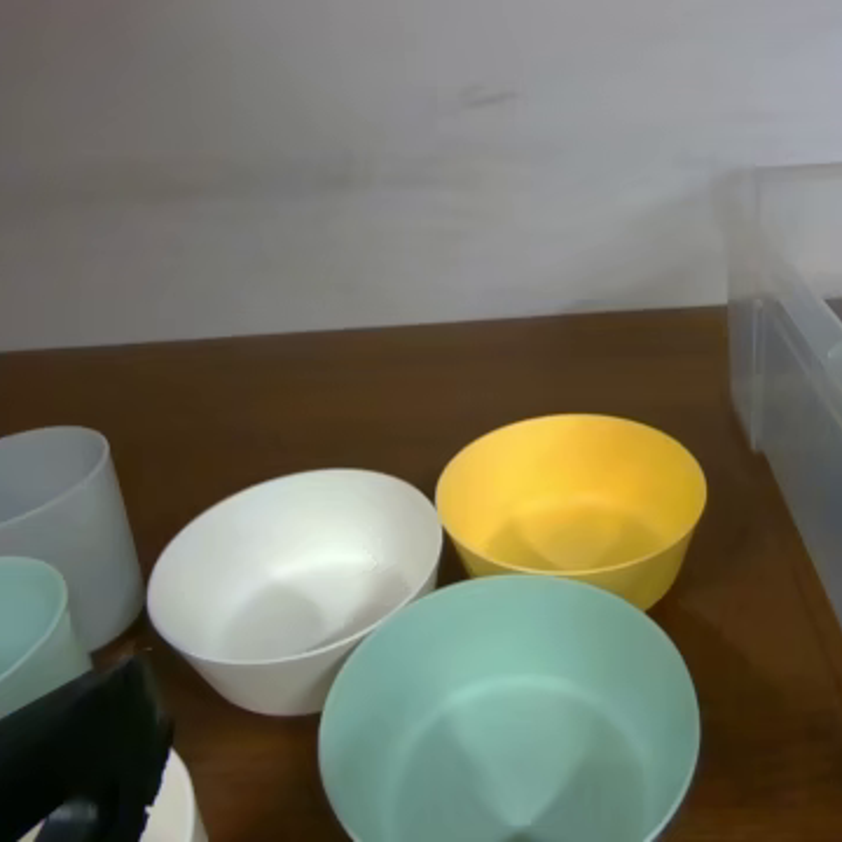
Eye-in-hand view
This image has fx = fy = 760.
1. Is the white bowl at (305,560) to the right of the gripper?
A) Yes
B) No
B
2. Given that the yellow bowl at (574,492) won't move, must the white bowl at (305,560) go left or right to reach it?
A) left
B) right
B
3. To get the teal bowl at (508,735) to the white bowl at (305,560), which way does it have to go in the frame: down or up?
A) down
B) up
B
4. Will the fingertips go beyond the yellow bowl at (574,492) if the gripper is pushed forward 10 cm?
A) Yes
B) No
B
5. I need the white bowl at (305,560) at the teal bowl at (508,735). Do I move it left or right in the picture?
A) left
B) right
B
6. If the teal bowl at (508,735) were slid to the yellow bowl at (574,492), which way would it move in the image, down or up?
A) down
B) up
B
